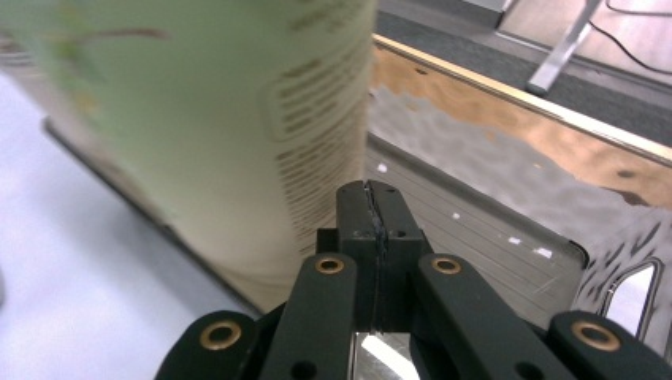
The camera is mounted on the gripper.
In this picture, how far from the camera is the shiny steel tray at (x=509, y=238)? Report lengths in millimeters. -> 208 millimetres
I want to know how far the spot at pixel (x=471, y=87) is from the camera. Report lengths in millimeters. -> 178 millimetres
Please tell me the depth of the spot at pixel (x=495, y=151) as seen from the camera. Report lengths in millimeters. -> 197 millimetres
